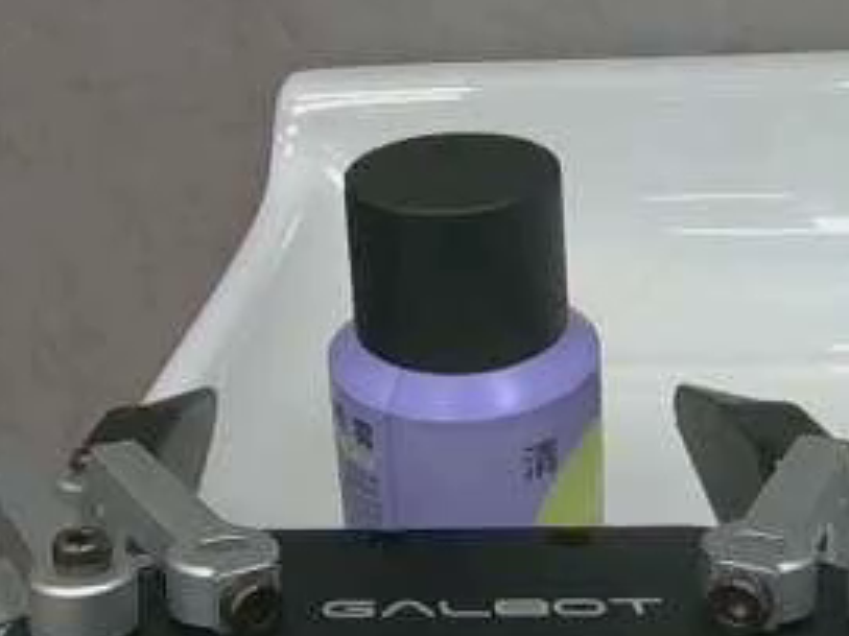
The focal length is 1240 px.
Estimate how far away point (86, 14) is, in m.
0.440
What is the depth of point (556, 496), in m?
0.185
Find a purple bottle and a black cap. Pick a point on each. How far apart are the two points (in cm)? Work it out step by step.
Purple bottle: pixel (462, 364), depth ≈ 17.9 cm
Black cap: pixel (455, 214), depth ≈ 17.5 cm
Gap across the image ≈ 2.2 cm
Depth gap = 17.9 - 17.5 = 0.4 cm
Distance = √(gap across the image² + depth gap²) = √(2.2² + 0.4²) = 2.2 cm
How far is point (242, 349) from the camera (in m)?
0.315
